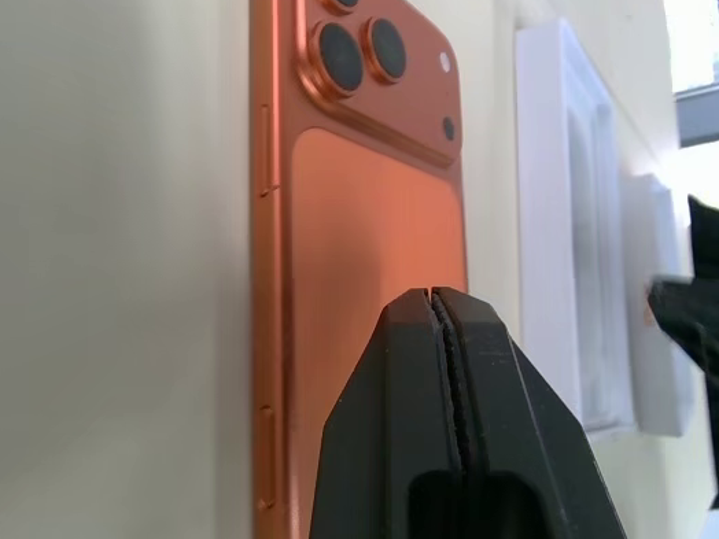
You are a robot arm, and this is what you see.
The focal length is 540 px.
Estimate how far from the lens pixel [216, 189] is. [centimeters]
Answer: 10.3 cm
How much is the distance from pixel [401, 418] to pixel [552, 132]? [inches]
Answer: 7.7 in
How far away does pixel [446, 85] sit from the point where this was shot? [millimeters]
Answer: 159 mm
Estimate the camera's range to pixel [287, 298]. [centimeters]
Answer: 10.4 cm
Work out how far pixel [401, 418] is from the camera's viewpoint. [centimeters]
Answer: 6.2 cm
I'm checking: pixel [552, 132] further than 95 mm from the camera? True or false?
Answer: true
